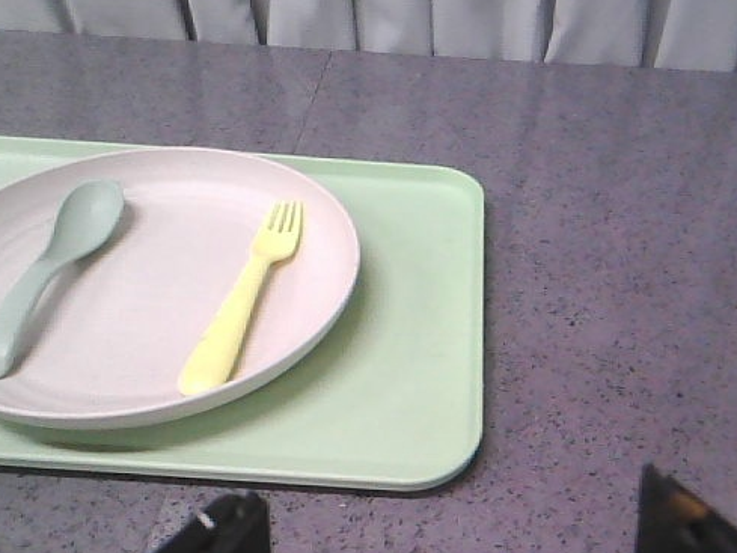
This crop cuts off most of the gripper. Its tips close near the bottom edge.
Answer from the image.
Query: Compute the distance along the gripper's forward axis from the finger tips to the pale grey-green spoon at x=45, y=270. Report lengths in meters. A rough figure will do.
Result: roughly 0.28 m
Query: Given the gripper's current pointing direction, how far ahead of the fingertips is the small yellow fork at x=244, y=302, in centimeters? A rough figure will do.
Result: roughly 28 cm
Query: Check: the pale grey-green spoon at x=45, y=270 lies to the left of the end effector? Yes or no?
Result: yes
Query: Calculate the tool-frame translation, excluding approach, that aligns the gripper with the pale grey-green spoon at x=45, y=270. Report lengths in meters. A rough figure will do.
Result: 0.21 m to the left, 0.03 m down
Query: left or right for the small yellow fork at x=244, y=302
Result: left
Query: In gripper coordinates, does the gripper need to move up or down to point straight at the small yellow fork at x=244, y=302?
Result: down
